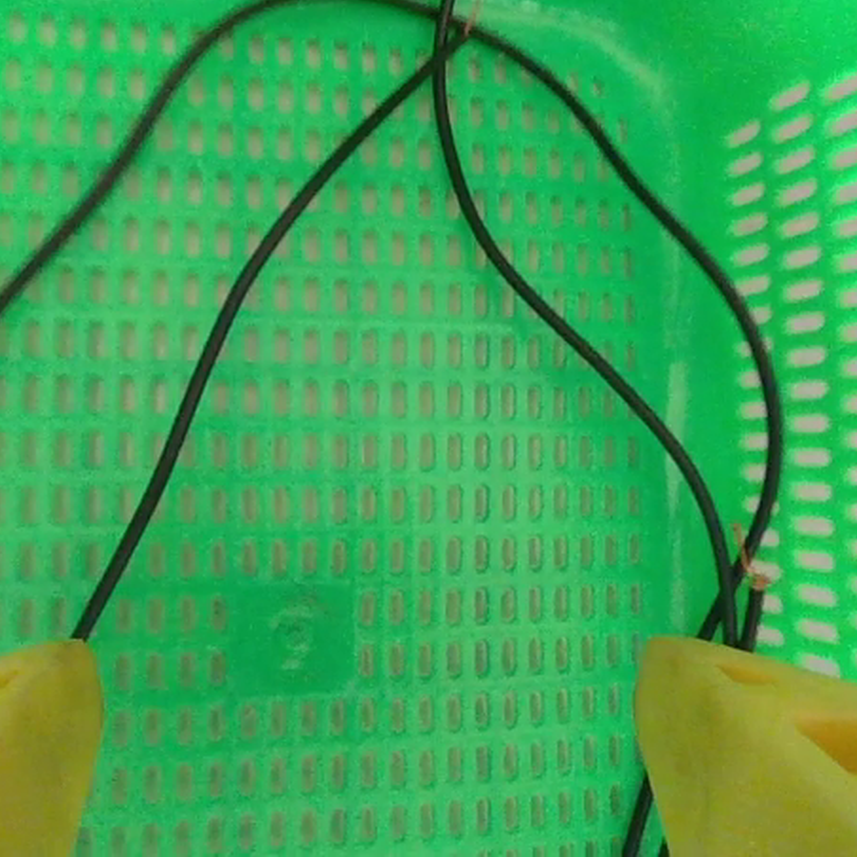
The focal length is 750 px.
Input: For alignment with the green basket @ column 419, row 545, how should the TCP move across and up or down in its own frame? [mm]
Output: right by 12, then down by 31
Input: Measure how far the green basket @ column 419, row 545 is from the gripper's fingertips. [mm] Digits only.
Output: 77
